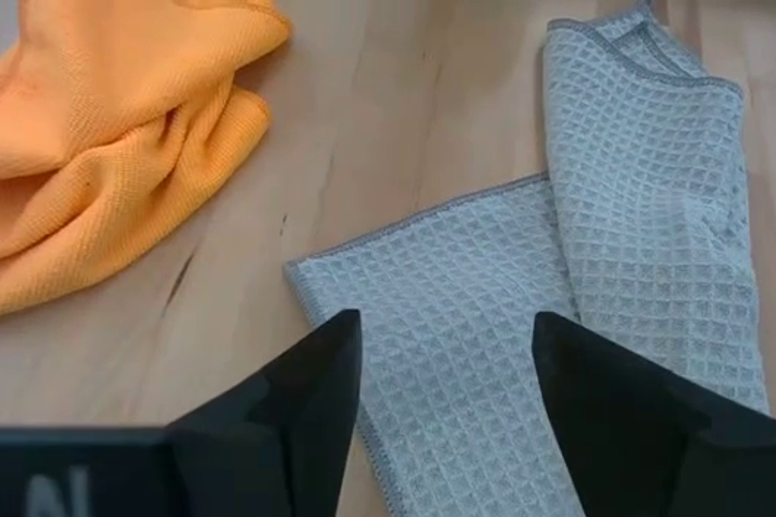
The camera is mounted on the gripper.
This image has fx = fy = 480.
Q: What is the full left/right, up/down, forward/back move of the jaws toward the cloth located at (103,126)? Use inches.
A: left 5.4, up 1.6, forward 4.5
